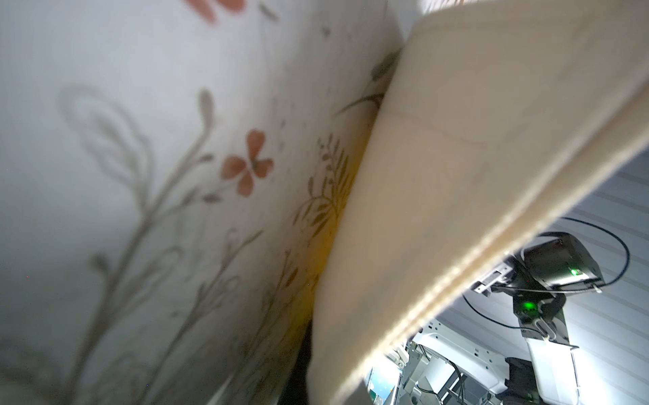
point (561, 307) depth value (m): 0.337
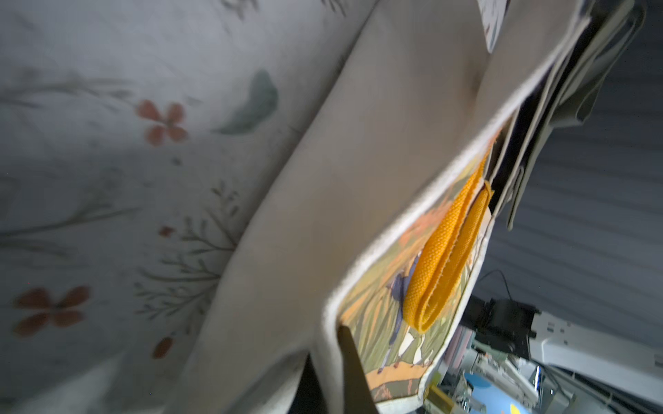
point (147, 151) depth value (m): 0.065
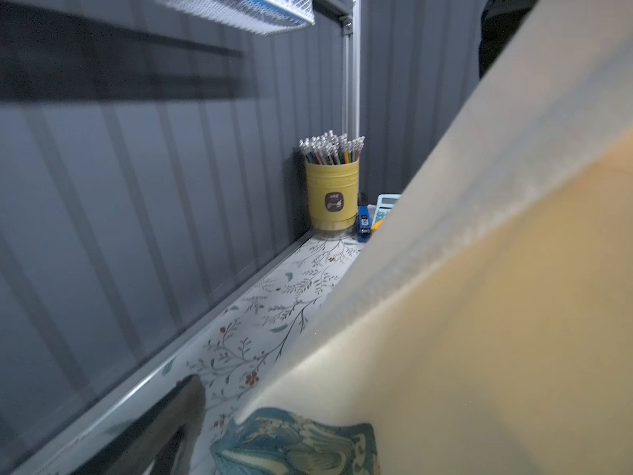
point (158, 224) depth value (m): 0.339
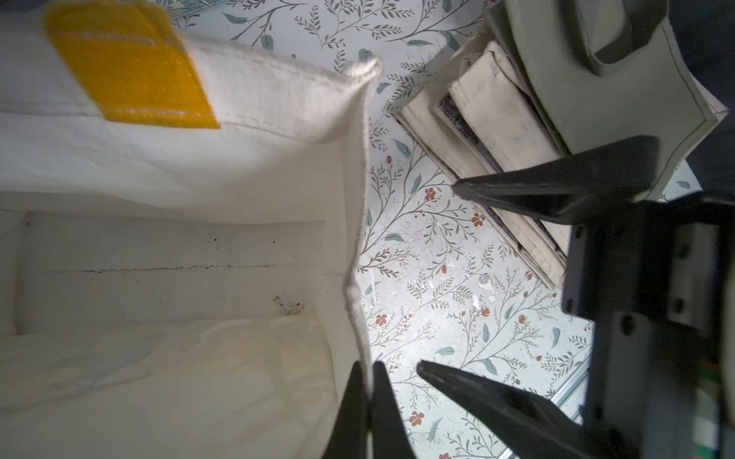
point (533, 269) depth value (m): 0.356
